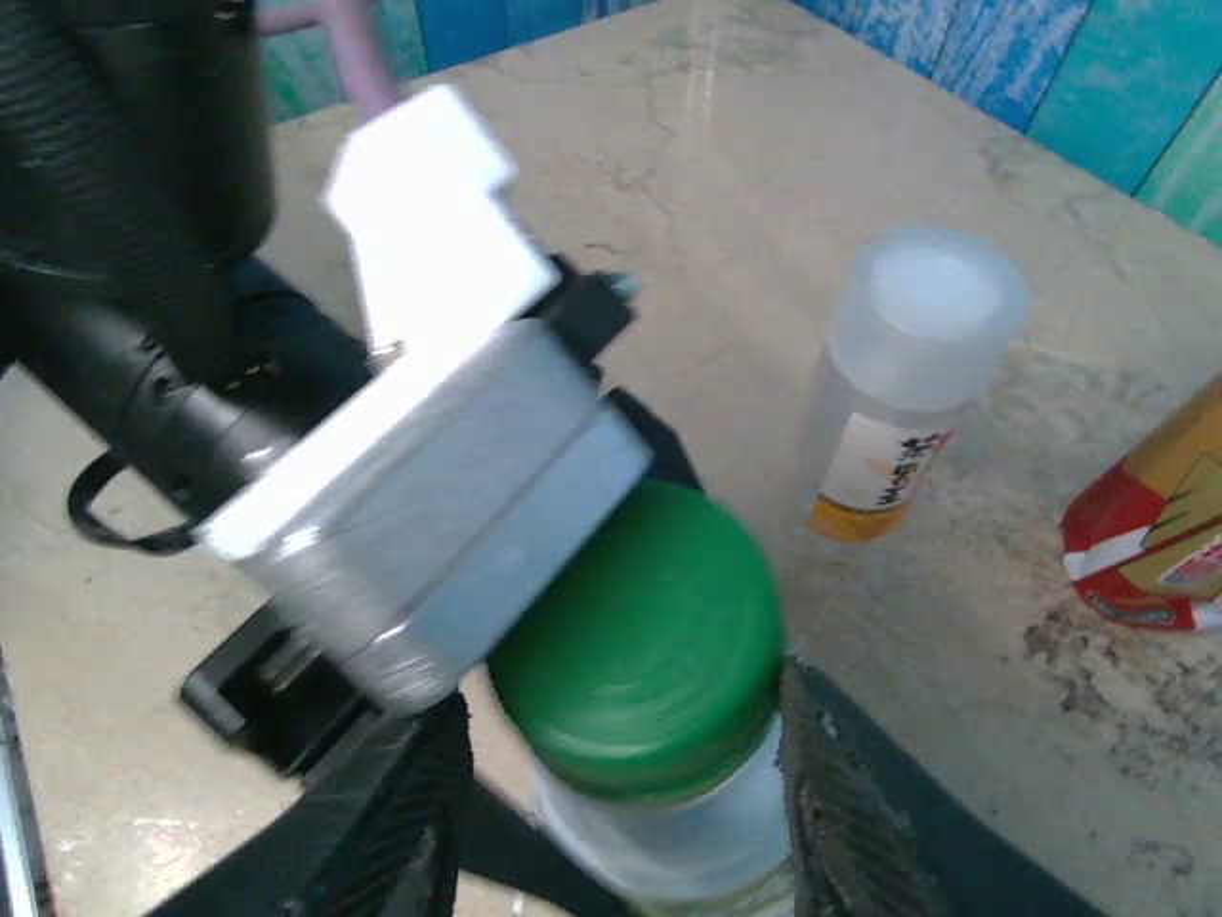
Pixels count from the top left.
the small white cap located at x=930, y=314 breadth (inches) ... 2
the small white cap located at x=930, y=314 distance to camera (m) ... 0.24
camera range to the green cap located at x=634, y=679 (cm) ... 9
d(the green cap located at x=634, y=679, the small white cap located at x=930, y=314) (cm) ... 19
